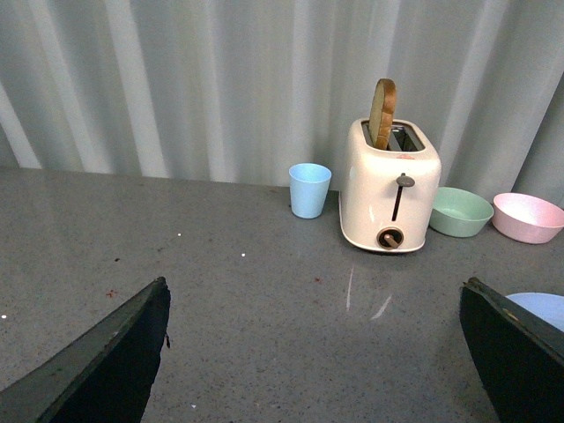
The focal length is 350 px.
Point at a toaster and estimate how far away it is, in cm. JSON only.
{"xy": [386, 196], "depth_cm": 50.6}
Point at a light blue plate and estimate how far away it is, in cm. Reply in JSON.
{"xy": [547, 306], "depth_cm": 45.0}
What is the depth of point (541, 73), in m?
0.58
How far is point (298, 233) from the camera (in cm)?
62.2
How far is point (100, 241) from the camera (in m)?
0.59
